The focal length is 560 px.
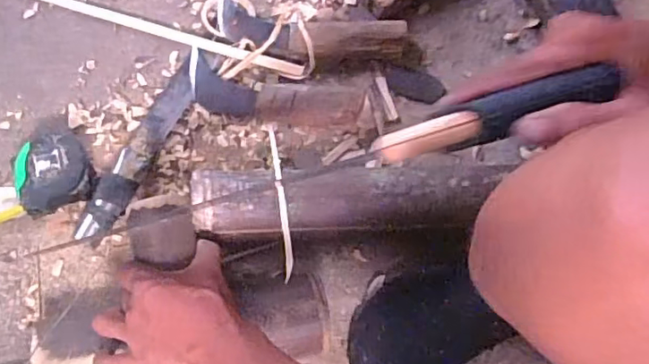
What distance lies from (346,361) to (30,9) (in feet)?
1.768

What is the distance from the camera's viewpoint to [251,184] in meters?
0.540

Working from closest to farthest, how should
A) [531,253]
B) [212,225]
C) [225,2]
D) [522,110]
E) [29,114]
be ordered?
[531,253] < [522,110] < [212,225] < [29,114] < [225,2]

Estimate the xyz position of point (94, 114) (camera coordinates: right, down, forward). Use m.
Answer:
(-0.263, -0.077, 0.599)

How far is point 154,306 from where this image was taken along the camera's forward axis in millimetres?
444

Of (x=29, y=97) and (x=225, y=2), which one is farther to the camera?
(x=225, y=2)

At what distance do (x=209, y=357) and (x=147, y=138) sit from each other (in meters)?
0.272

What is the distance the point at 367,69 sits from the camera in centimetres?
66.0

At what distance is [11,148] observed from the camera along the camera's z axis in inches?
22.45

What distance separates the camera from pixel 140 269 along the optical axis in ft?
1.528

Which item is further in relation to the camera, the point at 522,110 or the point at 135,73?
the point at 135,73

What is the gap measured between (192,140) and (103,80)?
130mm

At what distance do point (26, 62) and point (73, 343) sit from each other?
335 mm

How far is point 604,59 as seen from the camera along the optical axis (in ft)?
1.191

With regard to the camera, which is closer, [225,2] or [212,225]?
[212,225]

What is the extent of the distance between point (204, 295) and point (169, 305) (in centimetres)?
3.0

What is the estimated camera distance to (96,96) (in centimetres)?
60.5

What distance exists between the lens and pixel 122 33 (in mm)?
625

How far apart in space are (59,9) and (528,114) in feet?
1.734

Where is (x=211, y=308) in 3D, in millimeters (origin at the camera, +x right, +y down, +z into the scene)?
(-91, 101, 437)

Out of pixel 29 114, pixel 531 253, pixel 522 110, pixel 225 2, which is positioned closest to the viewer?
pixel 531 253

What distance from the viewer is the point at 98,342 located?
491mm

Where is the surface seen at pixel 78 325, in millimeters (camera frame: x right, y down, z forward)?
(-234, 138, 498)
